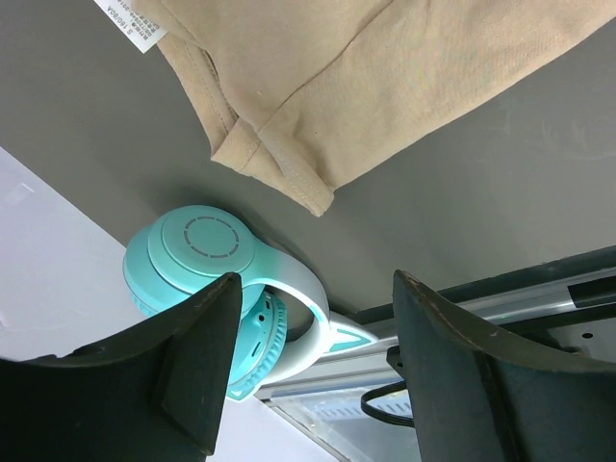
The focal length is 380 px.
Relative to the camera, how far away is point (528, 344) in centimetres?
7.9

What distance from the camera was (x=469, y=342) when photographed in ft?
0.261

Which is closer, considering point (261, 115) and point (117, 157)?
point (261, 115)

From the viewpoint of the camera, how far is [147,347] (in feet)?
0.249

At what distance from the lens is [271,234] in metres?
0.268

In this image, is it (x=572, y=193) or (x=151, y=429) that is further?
(x=572, y=193)

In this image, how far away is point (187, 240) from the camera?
21.9 centimetres

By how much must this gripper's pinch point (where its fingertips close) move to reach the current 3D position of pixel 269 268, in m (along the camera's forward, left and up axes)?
(0.094, 0.029, -0.004)

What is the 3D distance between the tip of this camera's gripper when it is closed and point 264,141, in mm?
81

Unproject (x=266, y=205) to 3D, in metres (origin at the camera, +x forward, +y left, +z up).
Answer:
(0.251, 0.031, 0.017)

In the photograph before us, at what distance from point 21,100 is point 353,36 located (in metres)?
0.219

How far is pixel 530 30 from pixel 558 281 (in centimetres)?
17.1

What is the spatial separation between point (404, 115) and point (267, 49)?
7.0 centimetres

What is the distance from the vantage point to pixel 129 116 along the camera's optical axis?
0.748ft

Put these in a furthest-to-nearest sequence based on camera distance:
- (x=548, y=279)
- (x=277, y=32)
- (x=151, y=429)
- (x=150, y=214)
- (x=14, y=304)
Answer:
(x=14, y=304) → (x=150, y=214) → (x=548, y=279) → (x=277, y=32) → (x=151, y=429)

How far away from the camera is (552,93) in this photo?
0.165 meters

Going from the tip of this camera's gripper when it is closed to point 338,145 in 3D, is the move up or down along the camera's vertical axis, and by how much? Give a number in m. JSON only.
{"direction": "up", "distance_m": 0.063}

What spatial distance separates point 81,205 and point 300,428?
1.260 feet

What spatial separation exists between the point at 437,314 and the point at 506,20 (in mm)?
122

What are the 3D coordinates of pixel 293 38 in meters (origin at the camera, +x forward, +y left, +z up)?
(0.163, 0.009, 0.084)

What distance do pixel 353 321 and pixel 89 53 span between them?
0.819 ft

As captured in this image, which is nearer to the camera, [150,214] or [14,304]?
[150,214]

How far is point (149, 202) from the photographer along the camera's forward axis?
277mm

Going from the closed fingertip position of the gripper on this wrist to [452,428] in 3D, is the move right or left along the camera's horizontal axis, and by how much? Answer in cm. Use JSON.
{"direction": "right", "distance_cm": 3.0}

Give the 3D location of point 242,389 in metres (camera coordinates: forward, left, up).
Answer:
(0.284, 0.054, -0.120)

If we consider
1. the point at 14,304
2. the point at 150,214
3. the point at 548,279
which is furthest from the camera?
the point at 14,304

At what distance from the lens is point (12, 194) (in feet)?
1.089
